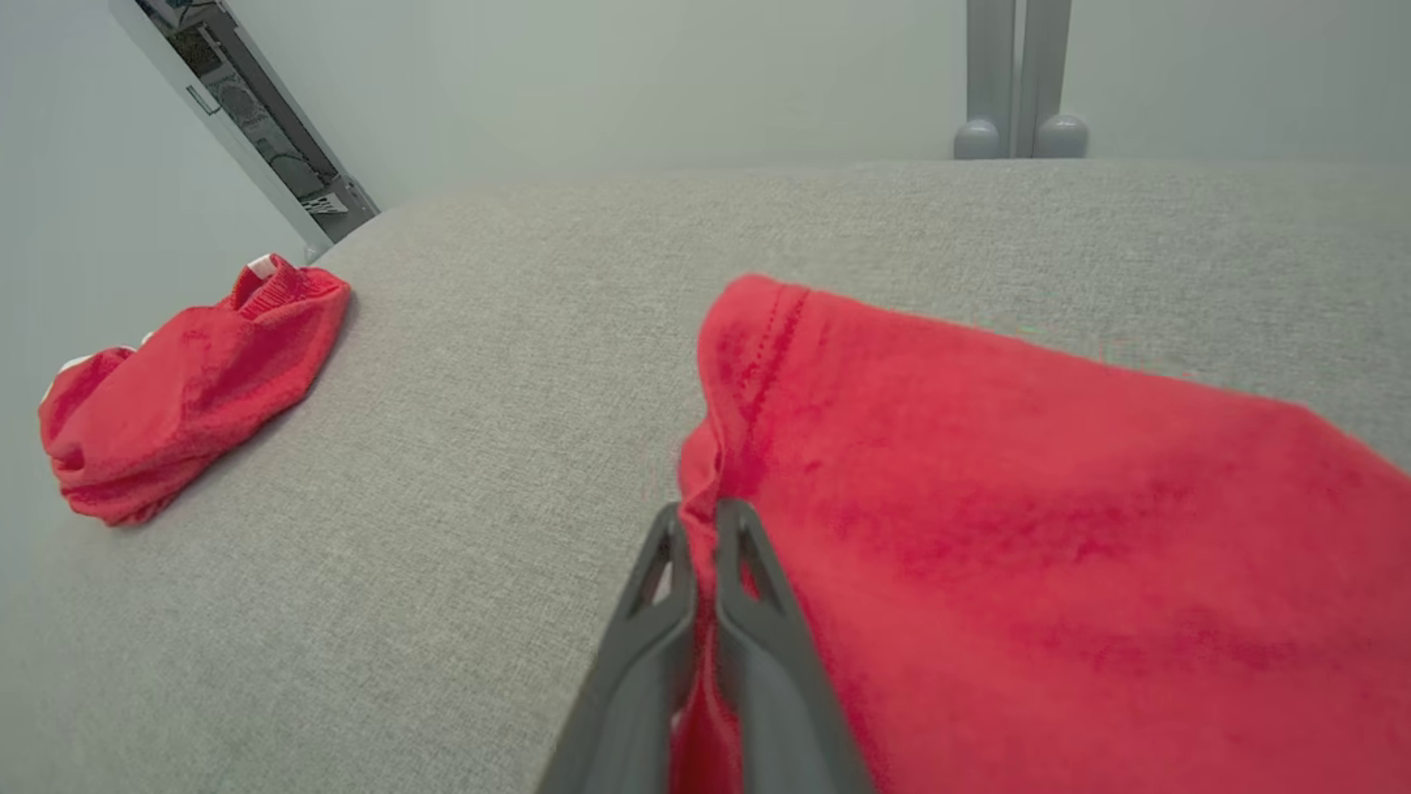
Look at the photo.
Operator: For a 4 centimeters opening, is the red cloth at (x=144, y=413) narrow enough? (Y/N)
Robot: N
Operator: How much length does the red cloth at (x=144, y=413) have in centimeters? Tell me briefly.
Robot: Somewhere around 18.8 centimeters.
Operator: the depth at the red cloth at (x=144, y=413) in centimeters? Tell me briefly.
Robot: About 34.8 centimeters from the camera.
